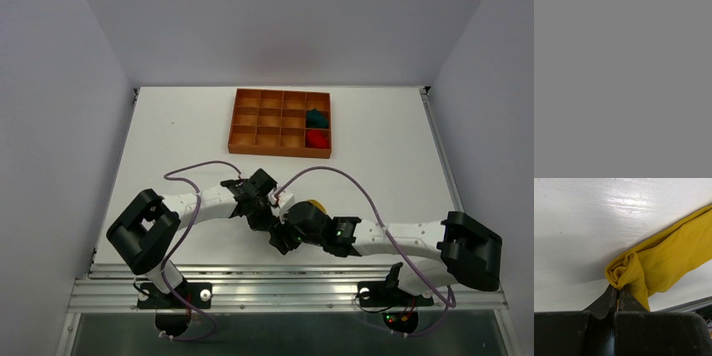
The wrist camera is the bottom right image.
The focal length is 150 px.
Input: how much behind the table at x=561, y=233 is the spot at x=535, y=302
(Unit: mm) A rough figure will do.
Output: 33 millimetres
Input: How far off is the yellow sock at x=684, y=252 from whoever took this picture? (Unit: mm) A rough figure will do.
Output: 166 millimetres
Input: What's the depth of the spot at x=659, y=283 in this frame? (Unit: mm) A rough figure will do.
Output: 178 millimetres
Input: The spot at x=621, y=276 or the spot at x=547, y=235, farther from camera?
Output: the spot at x=621, y=276
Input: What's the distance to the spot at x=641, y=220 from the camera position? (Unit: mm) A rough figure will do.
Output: 124 millimetres
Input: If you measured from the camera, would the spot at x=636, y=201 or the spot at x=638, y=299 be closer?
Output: the spot at x=636, y=201
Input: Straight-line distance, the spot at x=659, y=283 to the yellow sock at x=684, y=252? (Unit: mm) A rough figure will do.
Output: 46 millimetres
